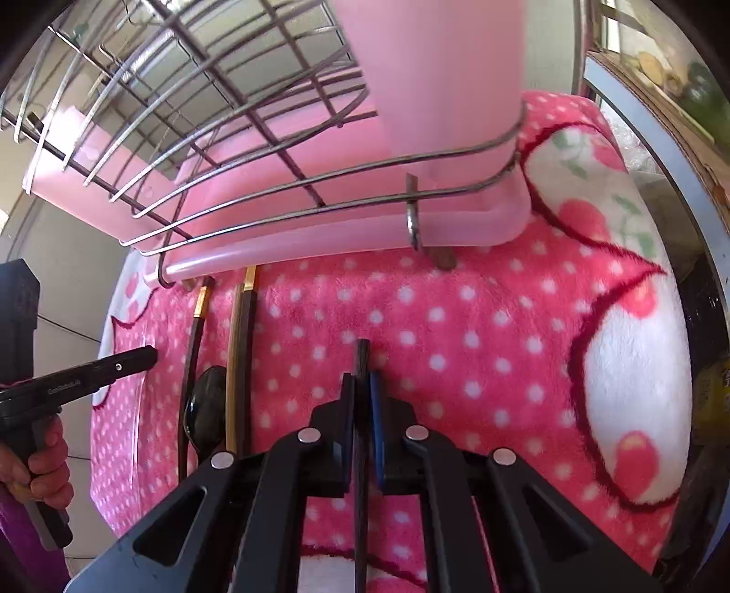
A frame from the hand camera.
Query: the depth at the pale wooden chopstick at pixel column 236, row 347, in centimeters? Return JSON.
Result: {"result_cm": 14.7}
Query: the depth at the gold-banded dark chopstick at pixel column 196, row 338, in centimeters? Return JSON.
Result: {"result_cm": 16.5}
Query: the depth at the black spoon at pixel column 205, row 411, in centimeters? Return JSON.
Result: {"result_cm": 13.9}
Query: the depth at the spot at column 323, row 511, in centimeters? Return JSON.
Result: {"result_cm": 11.0}
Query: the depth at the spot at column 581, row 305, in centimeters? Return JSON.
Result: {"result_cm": 10.2}
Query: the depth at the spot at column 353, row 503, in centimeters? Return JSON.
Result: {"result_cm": 10.7}
